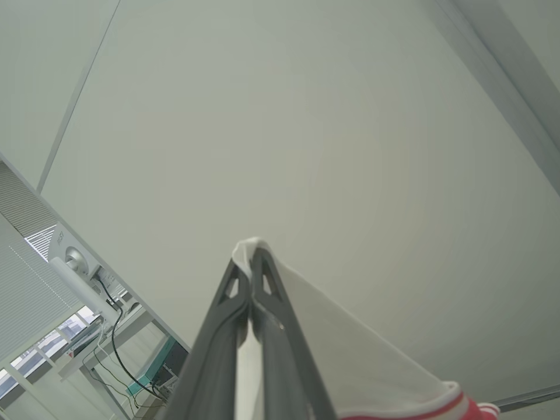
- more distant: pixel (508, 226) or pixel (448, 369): Pixel (448, 369).
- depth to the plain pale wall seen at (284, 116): 55 cm.
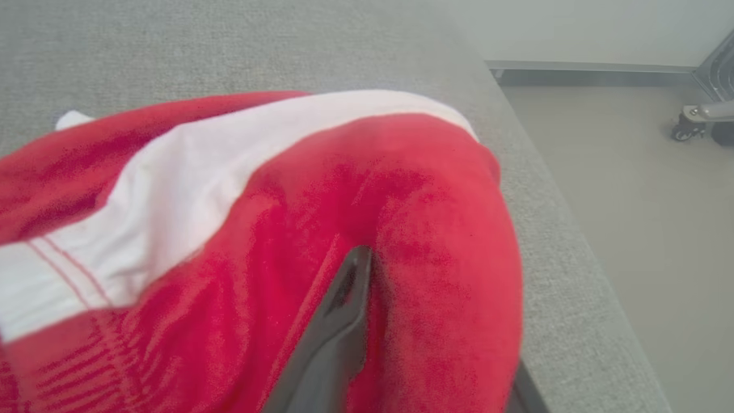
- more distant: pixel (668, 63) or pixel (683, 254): Pixel (668, 63).
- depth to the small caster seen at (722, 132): 68 cm.
